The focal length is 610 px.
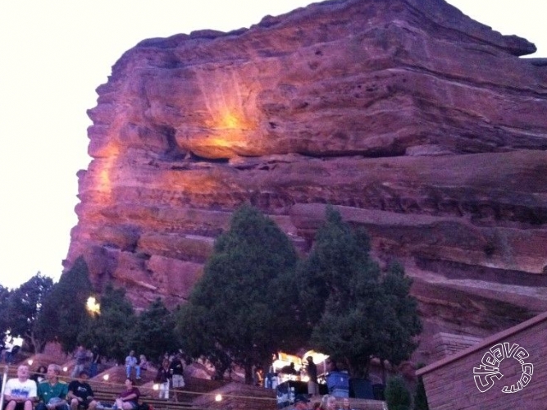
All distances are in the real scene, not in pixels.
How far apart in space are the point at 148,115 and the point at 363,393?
31.3m

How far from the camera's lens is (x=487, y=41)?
35951 millimetres

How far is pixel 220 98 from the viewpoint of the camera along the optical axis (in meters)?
40.5

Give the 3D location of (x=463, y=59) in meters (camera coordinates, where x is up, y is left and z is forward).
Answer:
(8.17, -10.68, 34.33)

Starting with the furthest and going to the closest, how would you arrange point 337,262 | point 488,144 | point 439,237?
point 488,144 → point 439,237 → point 337,262

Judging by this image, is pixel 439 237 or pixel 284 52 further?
pixel 284 52

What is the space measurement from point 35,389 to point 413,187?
75.8 feet

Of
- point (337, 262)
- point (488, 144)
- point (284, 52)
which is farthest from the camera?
point (284, 52)

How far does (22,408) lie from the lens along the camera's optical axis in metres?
9.41

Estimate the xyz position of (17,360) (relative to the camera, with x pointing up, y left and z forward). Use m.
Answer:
(-9.58, 15.78, 37.83)

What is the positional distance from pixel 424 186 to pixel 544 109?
9026mm

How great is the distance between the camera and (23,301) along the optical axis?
43593mm

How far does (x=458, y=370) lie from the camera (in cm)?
1078

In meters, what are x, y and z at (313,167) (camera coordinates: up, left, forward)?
(2.10, -2.26, 34.49)

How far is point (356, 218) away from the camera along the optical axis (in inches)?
1188

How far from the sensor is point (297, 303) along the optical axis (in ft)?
70.4

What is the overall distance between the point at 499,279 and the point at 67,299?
2354cm

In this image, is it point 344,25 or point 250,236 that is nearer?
point 250,236

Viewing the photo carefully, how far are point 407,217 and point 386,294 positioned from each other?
397 inches

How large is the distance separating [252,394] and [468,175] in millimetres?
15490

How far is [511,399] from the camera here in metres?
9.86

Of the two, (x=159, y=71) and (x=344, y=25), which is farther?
(x=159, y=71)

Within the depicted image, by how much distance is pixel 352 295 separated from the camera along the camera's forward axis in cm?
1974
